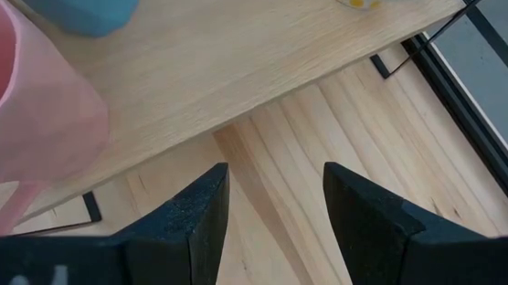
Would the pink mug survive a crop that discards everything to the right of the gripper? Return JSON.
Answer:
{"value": "yes"}
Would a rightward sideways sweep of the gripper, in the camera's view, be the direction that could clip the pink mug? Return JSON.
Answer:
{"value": "no"}
